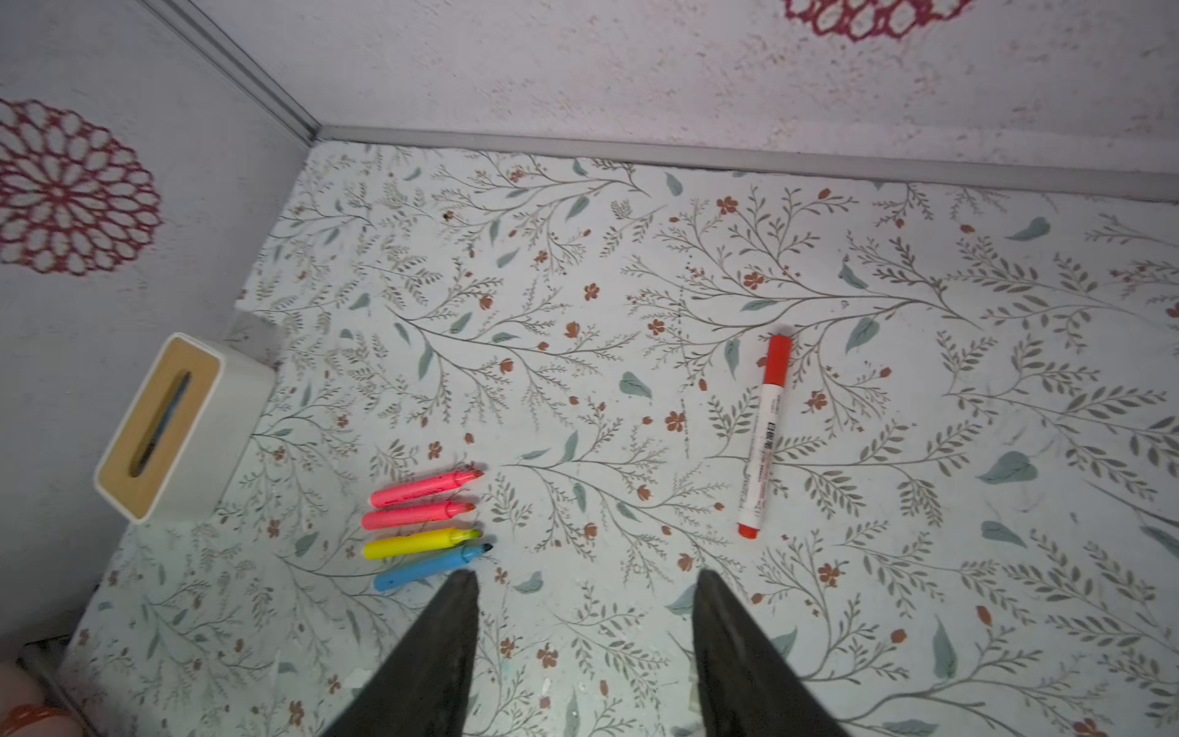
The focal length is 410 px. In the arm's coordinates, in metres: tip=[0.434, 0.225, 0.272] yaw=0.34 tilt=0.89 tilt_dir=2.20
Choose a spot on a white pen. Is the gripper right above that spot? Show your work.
White pen: at (765, 440)
Where the gripper would land: (689, 546)
Error right in the image: about 0.063 m
Error up in the image: about 0.070 m
Image right, in the arm's axes = (cos(yaw), sin(yaw)) = (cos(0.34), sin(0.34)) = (0.943, 0.333)
Image up, in the arm's axes = (-sin(yaw), cos(yaw)) = (-0.333, 0.943)
Move = error right * image right + error up * image up = 0.063 * (0.943, 0.333) + 0.070 * (-0.333, 0.943) = (0.036, 0.087) m
Goal = tip + move = (0.434, 0.225) + (0.036, 0.087) = (0.470, 0.312) m
Distance to move = sqrt(0.036^2 + 0.087^2) = 0.094 m
Lined up (within 0.02 m)? 0.094 >= 0.02, so no
